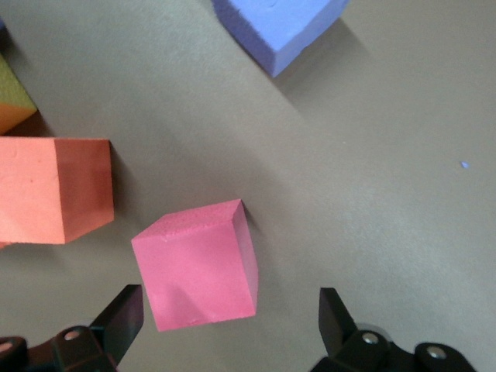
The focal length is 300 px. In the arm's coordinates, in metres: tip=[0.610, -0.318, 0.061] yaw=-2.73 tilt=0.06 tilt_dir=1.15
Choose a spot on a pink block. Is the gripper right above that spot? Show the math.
Pink block: pixel (195, 255)
Where the gripper would land: (231, 302)
Offset right in the picture: about -0.019 m
Offset up in the picture: about 0.027 m
Picture right, in the arm's axes = (cos(yaw), sin(yaw)) = (cos(-2.73), sin(-2.73)) = (-0.916, -0.400)
Picture up, in the arm's axes = (-sin(yaw), cos(yaw)) = (0.400, -0.916)
Move = offset right * picture right + offset up * picture up = -0.019 * (-0.916, -0.400) + 0.027 * (0.400, -0.916) = (0.028, -0.017) m
New position = tip + move = (0.610, -0.318) + (0.028, -0.017) = (0.638, -0.335) m
Distance to move = sqrt(0.028^2 + (-0.017)^2) = 0.033 m
Lined up (within 0.02 m)? 0.033 >= 0.02, so no
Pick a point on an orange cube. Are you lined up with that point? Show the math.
Orange cube: pixel (56, 180)
Where the gripper would land: (231, 302)
Offset right in the picture: about -0.098 m
Offset up in the picture: about 0.068 m
Picture right, in the arm's axes = (cos(yaw), sin(yaw)) = (cos(-2.73), sin(-2.73)) = (-0.916, -0.400)
Picture up, in the arm's axes = (-sin(yaw), cos(yaw)) = (0.400, -0.916)
Move = offset right * picture right + offset up * picture up = -0.098 * (-0.916, -0.400) + 0.068 * (0.400, -0.916) = (0.117, -0.023) m
New position = tip + move = (0.610, -0.318) + (0.117, -0.023) = (0.727, -0.341) m
Distance to move = sqrt(0.117^2 + (-0.023)^2) = 0.119 m
Lined up (within 0.02 m)? 0.119 >= 0.02, so no
